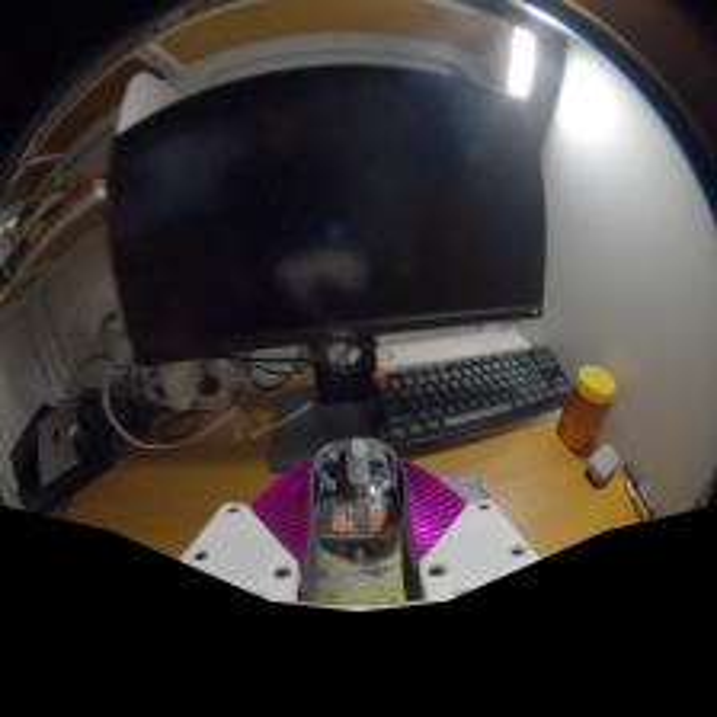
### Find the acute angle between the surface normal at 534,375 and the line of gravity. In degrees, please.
14

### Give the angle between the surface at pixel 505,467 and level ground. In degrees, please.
0

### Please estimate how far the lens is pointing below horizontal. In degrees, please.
30

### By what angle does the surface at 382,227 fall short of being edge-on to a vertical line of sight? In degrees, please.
2

